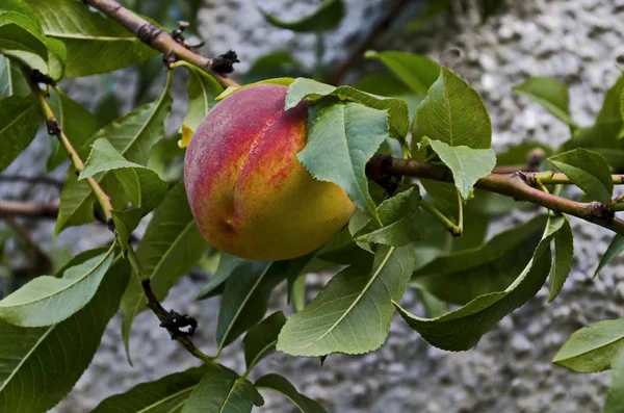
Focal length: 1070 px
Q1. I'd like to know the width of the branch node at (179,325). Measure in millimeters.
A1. 14

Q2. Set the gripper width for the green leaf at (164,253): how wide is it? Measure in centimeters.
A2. 2.8

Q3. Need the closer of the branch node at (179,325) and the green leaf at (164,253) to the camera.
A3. branch node

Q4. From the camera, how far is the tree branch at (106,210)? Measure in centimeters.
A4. 44.2

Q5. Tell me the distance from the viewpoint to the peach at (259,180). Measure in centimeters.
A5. 38.8

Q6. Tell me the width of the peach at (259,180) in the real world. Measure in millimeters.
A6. 64

